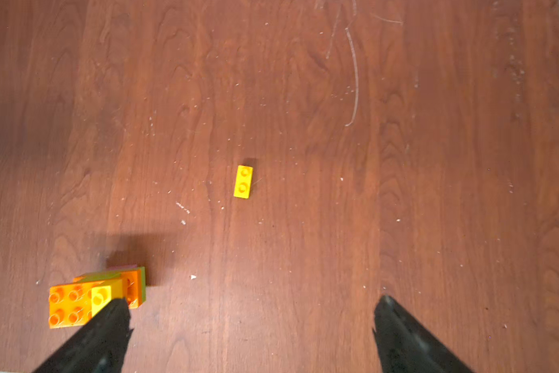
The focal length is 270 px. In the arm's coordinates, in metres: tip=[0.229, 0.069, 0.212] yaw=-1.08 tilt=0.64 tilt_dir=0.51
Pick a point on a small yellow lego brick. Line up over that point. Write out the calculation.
Small yellow lego brick: pixel (243, 185)
Going straight down, the gripper lands at: (256, 243)
Offset right in the picture: about -0.015 m
Offset up in the picture: about 0.059 m
Picture right, in the arm's axes = (cos(yaw), sin(yaw)) = (cos(-1.08), sin(-1.08)) = (0.471, -0.882)
Picture up, in the arm's axes = (-sin(yaw), cos(yaw)) = (0.882, 0.471)
Move = offset right * picture right + offset up * picture up = -0.015 * (0.471, -0.882) + 0.059 * (0.882, 0.471) = (0.045, 0.041) m
Goal = tip + move = (0.229, 0.069) + (0.045, 0.041) = (0.274, 0.110) m
Distance to move = sqrt(0.045^2 + 0.041^2) = 0.061 m
Lined up before the move (within 0.02 m)? 0.061 >= 0.02, so no
